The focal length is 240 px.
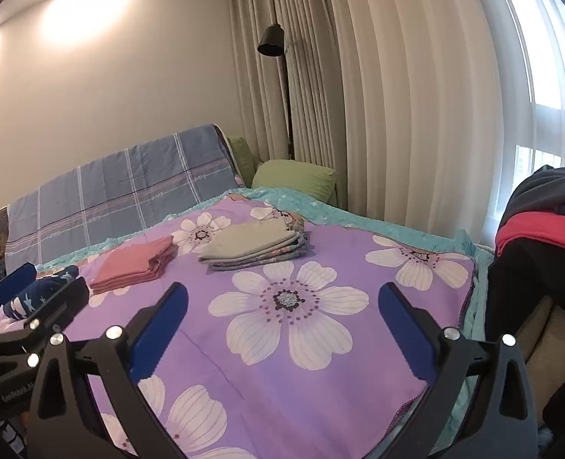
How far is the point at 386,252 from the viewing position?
1.552ft

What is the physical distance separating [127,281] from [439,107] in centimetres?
108.8

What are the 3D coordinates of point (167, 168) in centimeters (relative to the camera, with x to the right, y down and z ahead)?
(-63.2, -33.0, 115.5)

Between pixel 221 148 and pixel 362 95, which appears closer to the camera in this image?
pixel 362 95

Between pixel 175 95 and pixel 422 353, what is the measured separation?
1662 mm

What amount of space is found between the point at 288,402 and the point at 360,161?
1005mm

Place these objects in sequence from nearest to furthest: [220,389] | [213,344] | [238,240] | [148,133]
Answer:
[220,389], [213,344], [238,240], [148,133]

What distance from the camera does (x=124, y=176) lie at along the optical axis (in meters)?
1.034

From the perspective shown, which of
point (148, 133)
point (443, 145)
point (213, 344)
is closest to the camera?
point (213, 344)

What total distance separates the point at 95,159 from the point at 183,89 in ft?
2.376

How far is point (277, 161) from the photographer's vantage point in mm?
1287

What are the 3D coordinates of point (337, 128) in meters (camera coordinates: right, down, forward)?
(0.256, -0.460, 0.996)

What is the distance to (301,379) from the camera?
0.789ft

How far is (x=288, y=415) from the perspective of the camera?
20.0 centimetres

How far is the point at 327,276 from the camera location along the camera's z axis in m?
0.424

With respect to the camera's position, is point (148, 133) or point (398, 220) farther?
point (148, 133)

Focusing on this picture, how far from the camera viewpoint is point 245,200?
3.273 ft

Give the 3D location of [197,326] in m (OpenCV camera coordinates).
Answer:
(-0.133, 0.154, 0.335)

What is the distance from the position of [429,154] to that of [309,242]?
58.8 cm

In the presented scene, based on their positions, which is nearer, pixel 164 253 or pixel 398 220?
pixel 164 253

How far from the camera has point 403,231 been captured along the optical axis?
0.580 meters

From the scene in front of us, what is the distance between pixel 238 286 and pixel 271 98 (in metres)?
1.226

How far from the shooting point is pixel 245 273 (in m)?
0.452
